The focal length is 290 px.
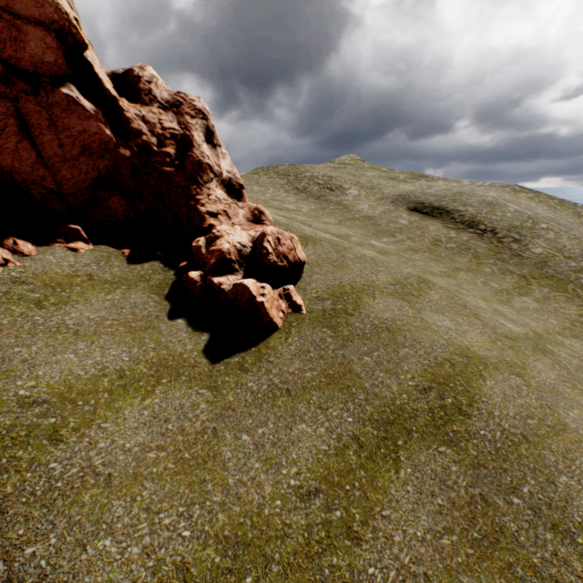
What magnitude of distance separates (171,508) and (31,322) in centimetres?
454

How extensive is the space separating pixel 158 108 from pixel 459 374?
11618mm

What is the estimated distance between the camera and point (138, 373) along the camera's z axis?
5383 mm

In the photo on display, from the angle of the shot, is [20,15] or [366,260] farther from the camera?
[366,260]

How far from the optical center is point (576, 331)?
1346 centimetres

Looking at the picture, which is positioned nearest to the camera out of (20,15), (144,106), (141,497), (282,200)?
(141,497)

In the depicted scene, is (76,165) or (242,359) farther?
(76,165)

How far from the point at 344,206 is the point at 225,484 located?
2610 centimetres

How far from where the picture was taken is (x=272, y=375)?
19.2ft

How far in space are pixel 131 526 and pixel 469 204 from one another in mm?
30411

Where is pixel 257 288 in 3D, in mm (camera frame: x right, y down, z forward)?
(-793, -74, 6766)

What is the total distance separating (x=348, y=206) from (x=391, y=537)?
2624cm

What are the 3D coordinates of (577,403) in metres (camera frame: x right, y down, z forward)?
(6.61, 2.58, 6.75)

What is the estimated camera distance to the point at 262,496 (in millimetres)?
4250

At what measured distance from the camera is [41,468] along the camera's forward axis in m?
3.90

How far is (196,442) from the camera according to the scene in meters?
4.65

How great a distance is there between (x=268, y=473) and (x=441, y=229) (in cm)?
2413

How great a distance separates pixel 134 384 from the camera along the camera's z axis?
518 cm

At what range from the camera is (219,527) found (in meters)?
3.88

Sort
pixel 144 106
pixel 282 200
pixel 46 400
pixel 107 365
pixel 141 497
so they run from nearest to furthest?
pixel 141 497
pixel 46 400
pixel 107 365
pixel 144 106
pixel 282 200

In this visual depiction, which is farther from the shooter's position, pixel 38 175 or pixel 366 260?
pixel 366 260

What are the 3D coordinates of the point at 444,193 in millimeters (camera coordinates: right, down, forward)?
(14681, -9422, 28047)

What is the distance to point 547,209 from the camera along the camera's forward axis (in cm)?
3206
